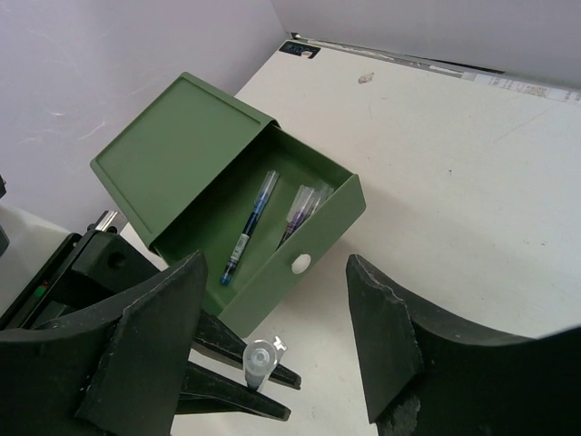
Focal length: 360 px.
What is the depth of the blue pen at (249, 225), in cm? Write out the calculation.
Real size ~ 14.2 cm
Opposite edges: (223, 284), (274, 171)
Apparent size = sqrt((274 - 223)**2 + (284 - 171)**2) = 124 px
Distance from the camera = focal length * real size / apparent size = 360 * 14.2 / 124 = 41.2 cm
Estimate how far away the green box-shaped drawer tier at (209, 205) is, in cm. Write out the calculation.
Real size ~ 18.8 cm
Opposite edges: (162, 256), (281, 129)
Apparent size = sqrt((281 - 162)**2 + (256 - 129)**2) = 174 px
Distance from the camera = focal length * real size / apparent size = 360 * 18.8 / 174 = 38.9 cm
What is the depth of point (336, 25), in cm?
73.4
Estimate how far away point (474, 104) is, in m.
0.547
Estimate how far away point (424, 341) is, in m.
0.066
